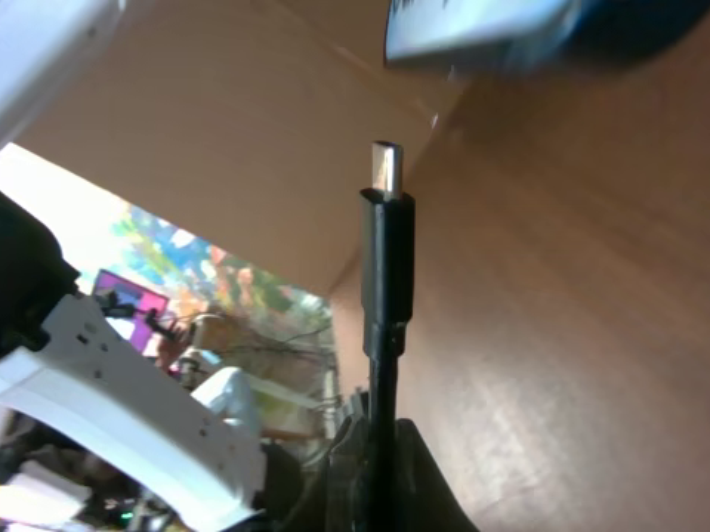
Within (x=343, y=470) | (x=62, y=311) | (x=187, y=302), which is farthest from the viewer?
(x=187, y=302)

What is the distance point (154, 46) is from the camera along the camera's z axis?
2.470 ft

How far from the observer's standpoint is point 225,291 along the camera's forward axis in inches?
96.61

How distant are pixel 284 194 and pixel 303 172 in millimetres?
53

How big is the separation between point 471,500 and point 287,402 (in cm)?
234.6

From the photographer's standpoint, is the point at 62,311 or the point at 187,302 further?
the point at 187,302

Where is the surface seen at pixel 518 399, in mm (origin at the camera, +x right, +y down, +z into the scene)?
(136, 111, 389)

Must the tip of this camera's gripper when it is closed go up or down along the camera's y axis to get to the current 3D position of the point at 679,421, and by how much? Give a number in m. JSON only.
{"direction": "down", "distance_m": 0.058}

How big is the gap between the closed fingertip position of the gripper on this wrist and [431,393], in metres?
0.42

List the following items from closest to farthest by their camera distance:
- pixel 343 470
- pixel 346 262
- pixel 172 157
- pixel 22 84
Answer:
pixel 343 470 < pixel 22 84 < pixel 172 157 < pixel 346 262

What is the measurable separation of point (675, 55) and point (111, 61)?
754mm

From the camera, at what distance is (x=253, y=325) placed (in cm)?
254.2

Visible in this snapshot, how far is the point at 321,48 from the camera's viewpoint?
77.9 cm

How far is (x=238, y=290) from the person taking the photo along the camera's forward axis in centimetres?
245.8

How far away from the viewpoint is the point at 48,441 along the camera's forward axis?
304mm

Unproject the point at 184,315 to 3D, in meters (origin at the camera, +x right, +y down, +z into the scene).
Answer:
(-0.856, 0.250, 2.481)

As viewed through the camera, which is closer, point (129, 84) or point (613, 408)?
point (613, 408)

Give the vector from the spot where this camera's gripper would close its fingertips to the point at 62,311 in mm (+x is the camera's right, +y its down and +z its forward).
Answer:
(-178, -8, 199)

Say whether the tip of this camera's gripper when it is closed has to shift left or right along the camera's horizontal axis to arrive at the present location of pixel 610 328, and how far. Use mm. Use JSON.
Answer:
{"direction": "right", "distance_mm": 182}

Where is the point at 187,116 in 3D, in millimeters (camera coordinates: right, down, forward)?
(-271, -244, 797)

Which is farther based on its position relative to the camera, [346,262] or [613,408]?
[346,262]

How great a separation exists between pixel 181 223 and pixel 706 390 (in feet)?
2.63

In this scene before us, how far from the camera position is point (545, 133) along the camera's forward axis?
53.5 cm

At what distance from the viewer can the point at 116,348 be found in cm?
32.1

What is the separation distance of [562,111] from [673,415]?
1.198ft

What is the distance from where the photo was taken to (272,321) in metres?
2.55

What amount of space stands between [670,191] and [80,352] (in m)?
0.42
